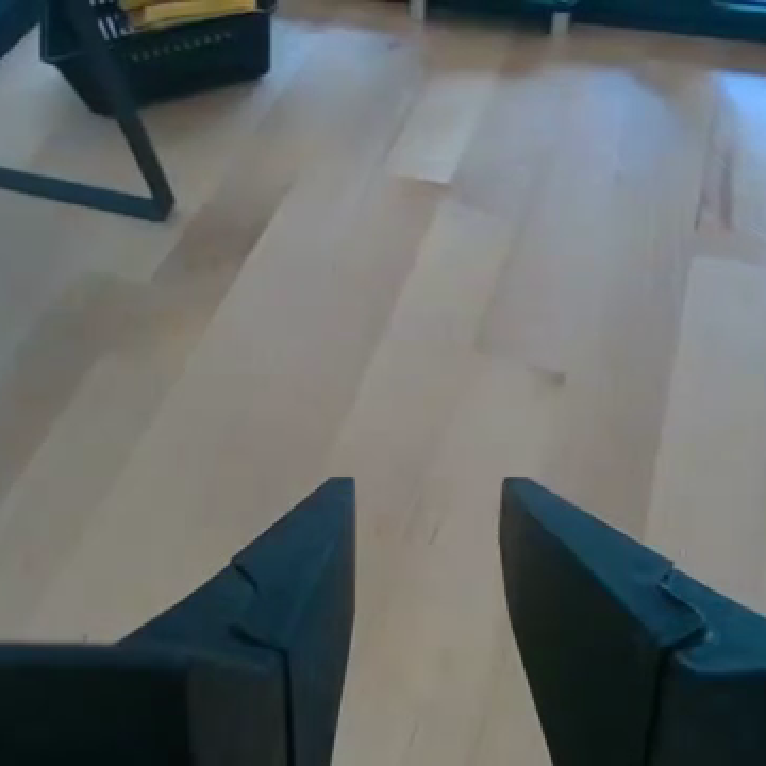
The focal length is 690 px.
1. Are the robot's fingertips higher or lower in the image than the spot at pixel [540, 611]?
Higher.
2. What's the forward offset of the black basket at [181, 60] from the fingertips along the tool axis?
About 41.2 centimeters.
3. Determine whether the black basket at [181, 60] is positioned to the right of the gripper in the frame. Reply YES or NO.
NO
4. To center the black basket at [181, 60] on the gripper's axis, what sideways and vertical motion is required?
Left: 13.2 centimeters, up: 10.6 centimeters.
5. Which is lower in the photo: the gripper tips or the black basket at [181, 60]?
The gripper tips.
